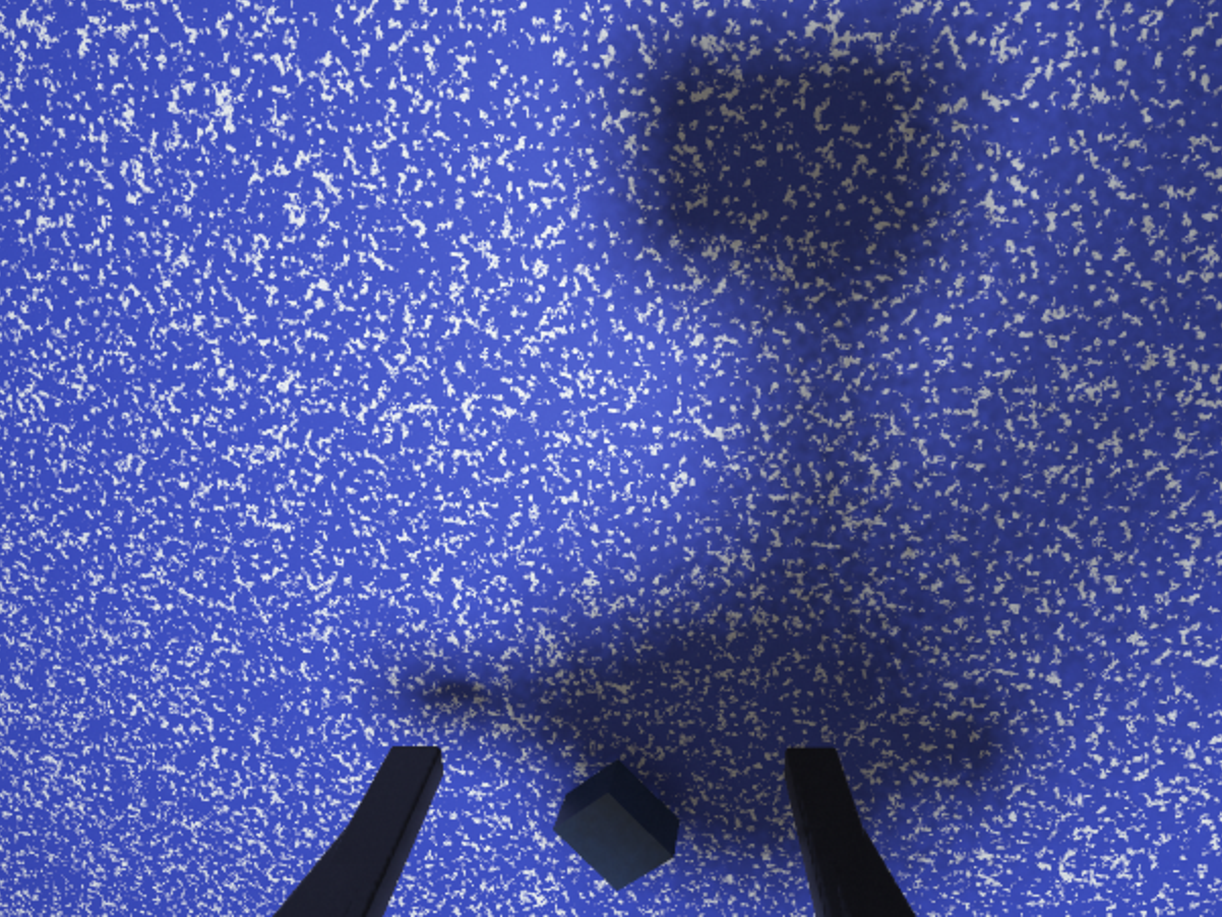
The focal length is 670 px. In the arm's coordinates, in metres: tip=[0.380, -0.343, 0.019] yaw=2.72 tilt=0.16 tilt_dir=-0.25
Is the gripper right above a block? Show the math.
Block: at (617, 826)
Spot straight below the gripper: (630, 705)
Offset right in the image ~ -0.001 m
Offset up in the image ~ -0.023 m
Image right, in the arm's axes = (cos(yaw), sin(yaw)) = (cos(2.72), sin(2.72)) = (-0.912, 0.409)
Image up, in the arm's axes = (-sin(yaw), cos(yaw)) = (-0.409, -0.912)
Move = offset right * image right + offset up * image up = -0.001 * (-0.912, 0.409) + (-0.023) * (-0.409, -0.912) = (0.010, 0.021) m
New position = tip + move = (0.380, -0.343) + (0.010, 0.021) = (0.390, -0.322) m
Distance to move = sqrt(0.010**2 + 0.021**2) = 0.023 m
Lined up (within 0.02 m)? 0.023 >= 0.02, so no
